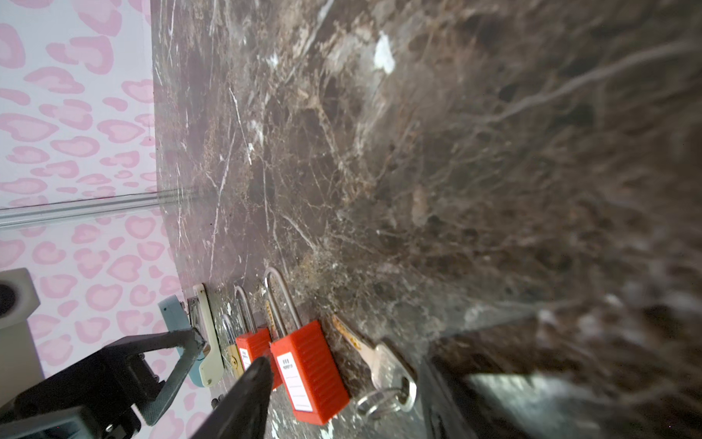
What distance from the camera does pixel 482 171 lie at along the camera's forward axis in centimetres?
7.0

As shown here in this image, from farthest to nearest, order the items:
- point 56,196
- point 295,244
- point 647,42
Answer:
point 56,196, point 295,244, point 647,42

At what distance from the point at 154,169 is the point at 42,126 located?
230 millimetres

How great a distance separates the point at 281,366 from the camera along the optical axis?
157 mm

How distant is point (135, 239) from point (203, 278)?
0.507m

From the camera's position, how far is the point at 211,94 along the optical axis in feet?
0.724

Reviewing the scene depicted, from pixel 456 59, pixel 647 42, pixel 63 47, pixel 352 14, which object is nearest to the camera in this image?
pixel 647 42

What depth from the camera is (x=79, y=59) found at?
39.3 centimetres

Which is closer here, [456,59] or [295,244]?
[456,59]

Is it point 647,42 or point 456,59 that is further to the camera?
point 456,59

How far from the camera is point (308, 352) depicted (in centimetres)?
14.1

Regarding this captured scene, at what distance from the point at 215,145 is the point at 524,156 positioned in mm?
247

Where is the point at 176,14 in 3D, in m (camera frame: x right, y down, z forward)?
(-0.174, -0.190, 0.254)

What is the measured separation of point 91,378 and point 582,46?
29.7 centimetres

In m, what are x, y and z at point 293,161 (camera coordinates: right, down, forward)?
(-0.032, -0.029, 0.142)

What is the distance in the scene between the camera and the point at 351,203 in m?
0.112

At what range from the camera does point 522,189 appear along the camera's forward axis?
0.065 metres

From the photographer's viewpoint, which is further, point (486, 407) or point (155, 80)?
point (155, 80)

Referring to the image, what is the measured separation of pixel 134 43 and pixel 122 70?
58 mm

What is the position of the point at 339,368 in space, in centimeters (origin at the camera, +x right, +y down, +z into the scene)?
(-0.7, 7.9, 14.5)

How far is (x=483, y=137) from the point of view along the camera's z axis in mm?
69

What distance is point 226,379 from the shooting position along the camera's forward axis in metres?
0.434

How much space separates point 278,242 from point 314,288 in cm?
4.3
